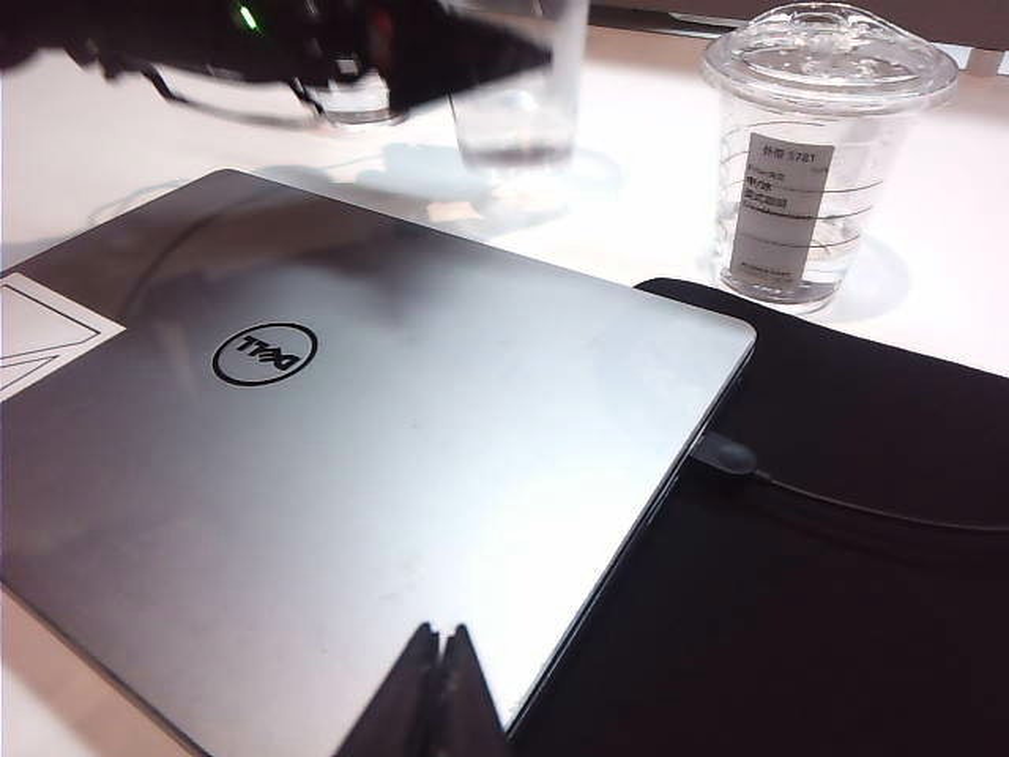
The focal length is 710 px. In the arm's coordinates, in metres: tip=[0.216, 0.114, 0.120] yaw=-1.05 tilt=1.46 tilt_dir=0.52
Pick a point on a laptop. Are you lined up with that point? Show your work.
Laptop: at (355, 426)
Going straight down, the gripper lands: below the image
Offset right in the image ≈ -0.049 m
Offset up in the image ≈ 0.134 m
Image right, in the arm's axes = (cos(yaw), sin(yaw)) = (cos(-1.05), sin(-1.05)) = (0.498, -0.867)
Image up, in the arm's axes = (-sin(yaw), cos(yaw)) = (0.867, 0.498)
Move = offset right · image right + offset up · image up = -0.049 · (0.498, -0.867) + 0.134 · (0.867, 0.498) = (0.092, 0.109) m
New position = tip + move = (0.216, 0.114) + (0.092, 0.109) = (0.308, 0.223) m
Distance to move = √(0.092² + 0.109²) = 0.143 m
Lined up (within 0.02 m)? 0.143 ≥ 0.02, so no
